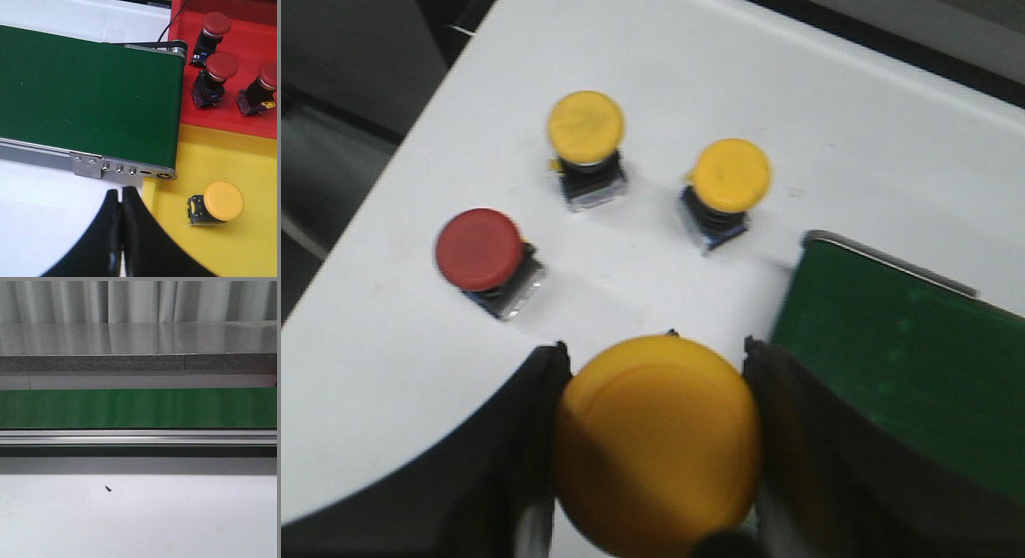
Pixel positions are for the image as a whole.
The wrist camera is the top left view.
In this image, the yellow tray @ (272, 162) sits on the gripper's right.
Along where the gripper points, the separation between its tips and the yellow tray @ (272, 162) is 240 mm.
